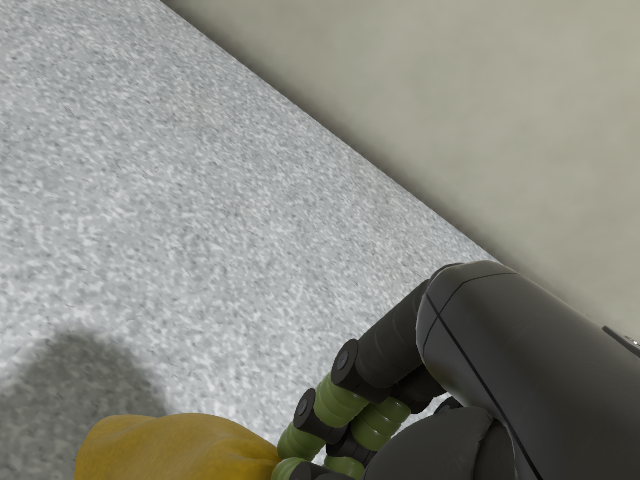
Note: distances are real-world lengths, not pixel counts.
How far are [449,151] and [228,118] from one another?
0.292 m

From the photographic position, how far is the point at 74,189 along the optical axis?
446mm

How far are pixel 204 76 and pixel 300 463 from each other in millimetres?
556

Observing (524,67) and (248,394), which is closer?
(248,394)

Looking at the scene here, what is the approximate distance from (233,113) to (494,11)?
0.312 metres

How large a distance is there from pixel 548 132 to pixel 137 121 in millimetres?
477

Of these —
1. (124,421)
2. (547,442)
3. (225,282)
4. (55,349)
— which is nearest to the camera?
(547,442)

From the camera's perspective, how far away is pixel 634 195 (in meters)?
0.679

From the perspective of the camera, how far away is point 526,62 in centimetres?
61.8

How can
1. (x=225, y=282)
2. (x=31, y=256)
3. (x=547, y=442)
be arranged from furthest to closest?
(x=225, y=282), (x=31, y=256), (x=547, y=442)

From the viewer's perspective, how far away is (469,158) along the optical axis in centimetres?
70.9

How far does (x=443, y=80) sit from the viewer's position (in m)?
0.656

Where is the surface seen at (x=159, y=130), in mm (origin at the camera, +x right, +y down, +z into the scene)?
(-161, -110, 541)

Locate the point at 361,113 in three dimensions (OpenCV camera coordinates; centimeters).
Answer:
(5.5, -16.7, 71.2)

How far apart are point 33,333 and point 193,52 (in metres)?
0.407

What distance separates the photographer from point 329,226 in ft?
1.981

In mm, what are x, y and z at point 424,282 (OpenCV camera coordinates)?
(29, 12, 150)

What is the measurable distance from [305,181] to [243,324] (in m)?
0.221

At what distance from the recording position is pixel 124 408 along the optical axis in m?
0.369

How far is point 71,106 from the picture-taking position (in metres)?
0.495

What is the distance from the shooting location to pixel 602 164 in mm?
666

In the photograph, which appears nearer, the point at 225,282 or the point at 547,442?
the point at 547,442

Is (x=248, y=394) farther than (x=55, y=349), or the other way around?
(x=248, y=394)
